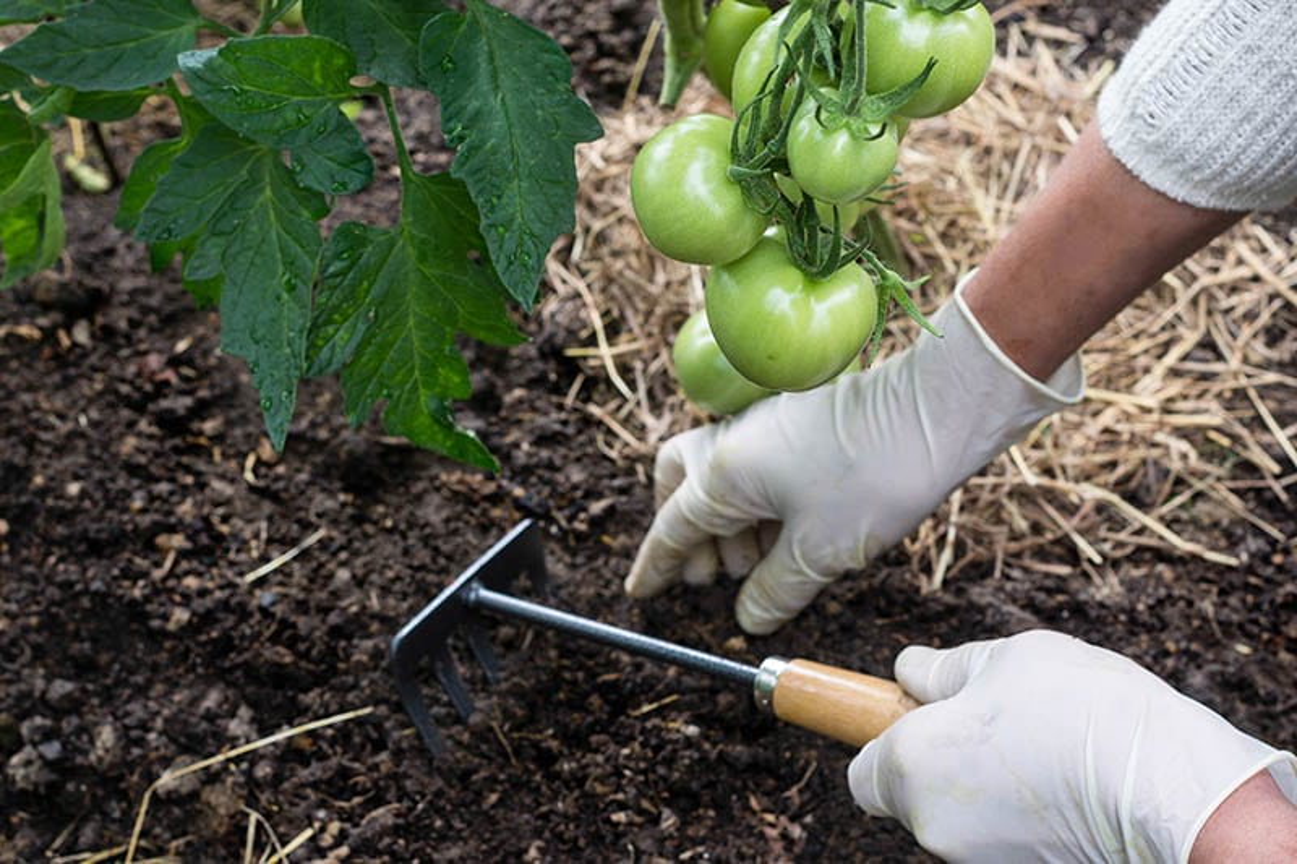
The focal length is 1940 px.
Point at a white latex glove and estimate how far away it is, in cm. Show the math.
Location: (837, 469)
Opposite edges: (626, 582), (1077, 359)
Size in pixels = sqrt((1077 - 626)^2 + (582 - 359)^2) = 503 px
True size: about 21.6 cm
Depth = focal length * true size / size in pixels = 1940 * 21.6 / 503 = 83.3 cm
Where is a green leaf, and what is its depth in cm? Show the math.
Location: (247, 253)
Opposite edges: (205, 127), (282, 444)
Size in pixels = sqrt((282 - 205)^2 + (444 - 127)^2) = 326 px
True size: about 11.2 cm
Depth = focal length * true size / size in pixels = 1940 * 11.2 / 326 = 66.7 cm
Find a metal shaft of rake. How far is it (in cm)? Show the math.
Location: (610, 634)
Opposite edges: (464, 595), (756, 676)
Size in pixels = sqrt((756 - 464)^2 + (676 - 595)^2) = 303 px
True size: about 12.9 cm
Depth = focal length * true size / size in pixels = 1940 * 12.9 / 303 = 82.6 cm
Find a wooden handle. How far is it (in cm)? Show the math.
Location: (838, 701)
Opposite edges: (774, 691), (916, 707)
Size in pixels = sqrt((916 - 774)^2 + (707 - 691)^2) = 143 px
True size: about 5.7 cm
Depth = focal length * true size / size in pixels = 1940 * 5.7 / 143 = 77.3 cm
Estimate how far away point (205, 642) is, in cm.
88.6
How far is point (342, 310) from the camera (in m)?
0.696
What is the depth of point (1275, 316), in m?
1.029
